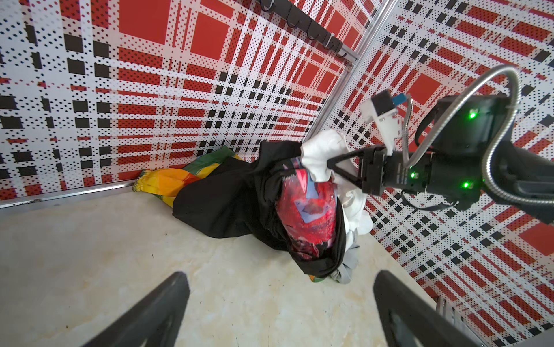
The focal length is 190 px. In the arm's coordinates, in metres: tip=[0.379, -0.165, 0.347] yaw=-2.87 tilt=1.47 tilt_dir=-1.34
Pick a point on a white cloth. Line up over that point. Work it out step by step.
White cloth: pixel (320, 147)
Going straight down, the gripper lands: below the image
Offset right in the image ≈ 0.105 m
Offset up in the image ≈ 0.291 m
Image right, in the arm's axes = (cos(yaw), sin(yaw)) = (cos(-2.87), sin(-2.87)) = (-0.963, -0.268)
Image up, in the arm's axes = (-sin(yaw), cos(yaw)) = (0.268, -0.963)
Move = offset right × image right + offset up × image up = 0.105 × (-0.963, -0.268) + 0.291 × (0.268, -0.963) = (-0.023, -0.308) m
Goal = tip + move = (0.379, -0.165) + (-0.023, -0.308) = (0.356, -0.473) m
Length of the move = √((-0.023)² + (-0.308)²) = 0.309 m
Lined up before moving (within 0.02 m)? 0.309 ≥ 0.02, so no
